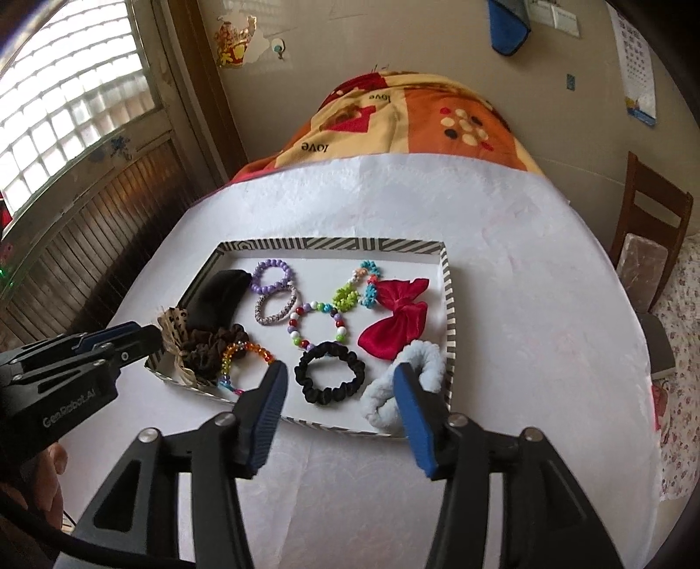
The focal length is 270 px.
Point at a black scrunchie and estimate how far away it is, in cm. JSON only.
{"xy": [317, 396], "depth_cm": 22.7}
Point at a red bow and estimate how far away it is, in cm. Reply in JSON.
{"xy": [385, 338], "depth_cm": 25.3}
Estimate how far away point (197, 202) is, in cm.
53.8
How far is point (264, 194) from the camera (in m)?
0.454
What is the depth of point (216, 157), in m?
0.696
